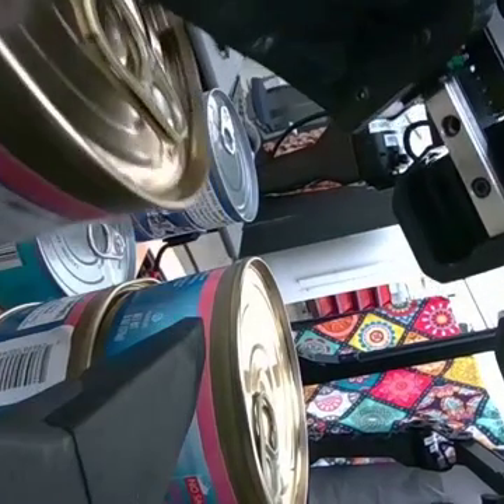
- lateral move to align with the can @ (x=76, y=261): Left 11.9 centimeters.
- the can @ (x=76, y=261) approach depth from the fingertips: 9.7 centimeters.
